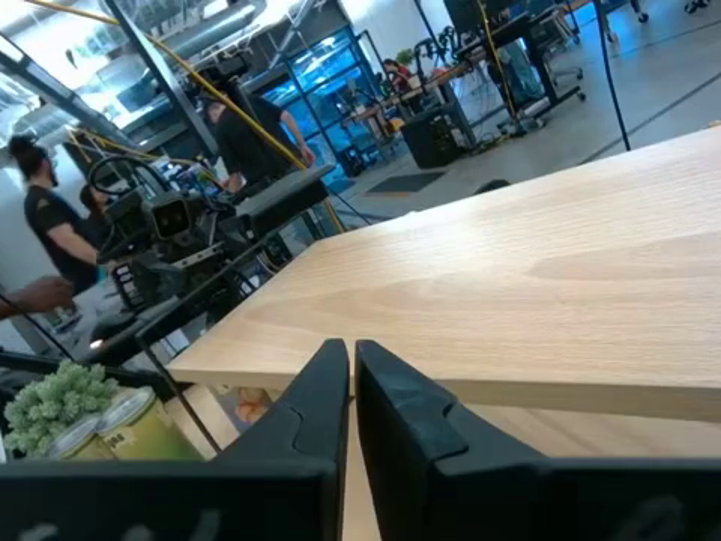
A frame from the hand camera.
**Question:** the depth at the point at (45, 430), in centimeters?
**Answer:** 56.6 cm

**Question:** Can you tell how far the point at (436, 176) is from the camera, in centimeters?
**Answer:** 444.4 cm

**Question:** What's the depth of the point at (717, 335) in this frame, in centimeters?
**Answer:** 14.0 cm

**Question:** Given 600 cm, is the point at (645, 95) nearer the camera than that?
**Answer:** Yes

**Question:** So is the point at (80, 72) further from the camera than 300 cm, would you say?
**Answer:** Yes

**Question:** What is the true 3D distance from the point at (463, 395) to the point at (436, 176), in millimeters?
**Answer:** 4404 mm

